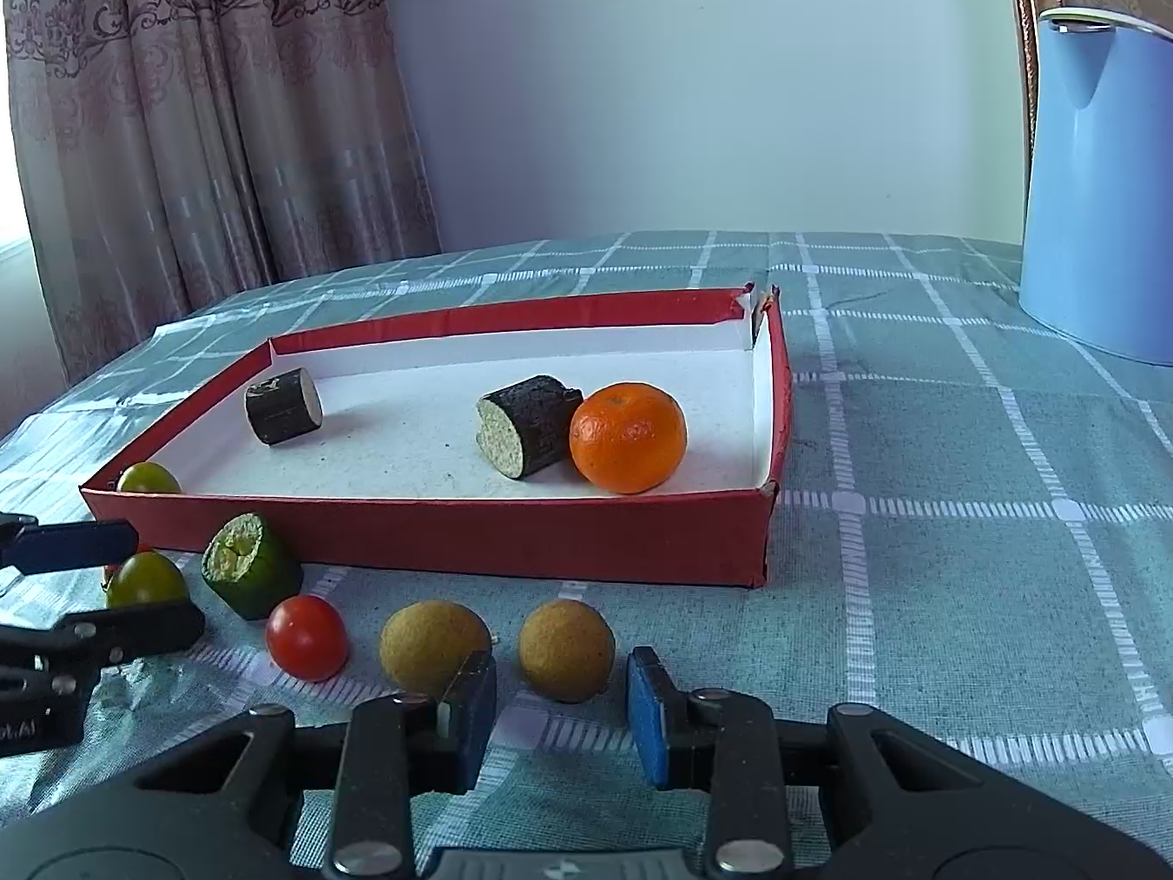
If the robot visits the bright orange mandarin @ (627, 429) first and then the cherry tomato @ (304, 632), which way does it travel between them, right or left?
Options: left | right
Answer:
left
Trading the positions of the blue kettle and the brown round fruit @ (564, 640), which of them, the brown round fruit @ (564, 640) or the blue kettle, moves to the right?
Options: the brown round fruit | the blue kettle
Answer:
the brown round fruit
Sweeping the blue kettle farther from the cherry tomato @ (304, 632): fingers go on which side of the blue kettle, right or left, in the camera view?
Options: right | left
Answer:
left
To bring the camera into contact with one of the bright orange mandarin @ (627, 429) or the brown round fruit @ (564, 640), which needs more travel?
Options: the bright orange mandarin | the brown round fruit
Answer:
the bright orange mandarin
